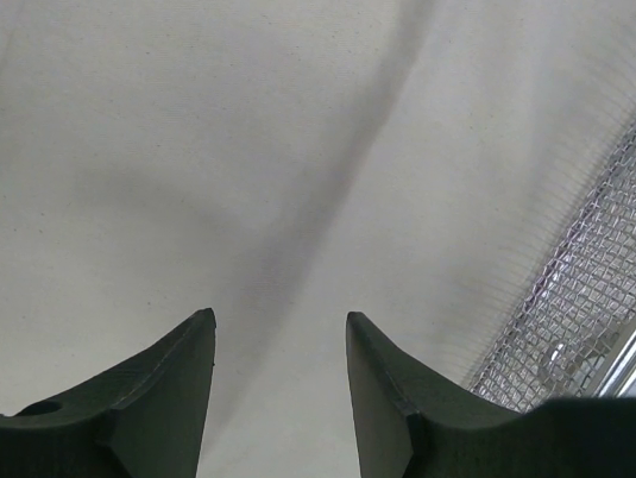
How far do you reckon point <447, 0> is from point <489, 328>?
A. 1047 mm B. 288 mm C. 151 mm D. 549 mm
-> C
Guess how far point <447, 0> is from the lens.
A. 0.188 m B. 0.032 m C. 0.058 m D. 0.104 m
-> A
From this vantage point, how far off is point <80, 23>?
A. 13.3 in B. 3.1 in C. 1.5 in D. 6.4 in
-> D
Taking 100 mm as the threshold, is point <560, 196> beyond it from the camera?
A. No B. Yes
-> B
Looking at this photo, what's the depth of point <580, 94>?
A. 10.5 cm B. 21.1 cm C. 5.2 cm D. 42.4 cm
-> B
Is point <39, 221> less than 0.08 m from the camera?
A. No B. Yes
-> A
